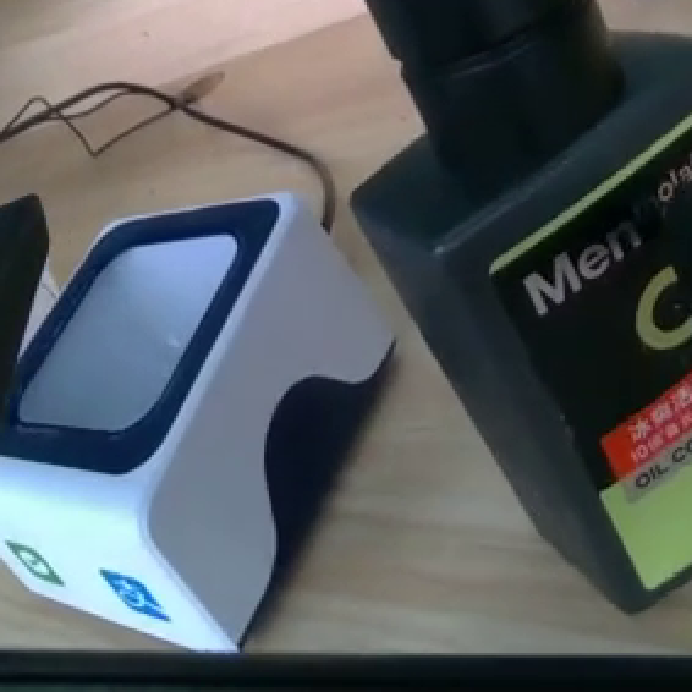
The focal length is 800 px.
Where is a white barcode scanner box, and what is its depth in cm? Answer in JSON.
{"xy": [209, 350], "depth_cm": 19.9}
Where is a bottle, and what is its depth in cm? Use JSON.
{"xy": [592, 121], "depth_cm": 11.9}
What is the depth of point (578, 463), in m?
0.136
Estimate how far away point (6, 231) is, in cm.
11.0
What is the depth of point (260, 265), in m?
0.214
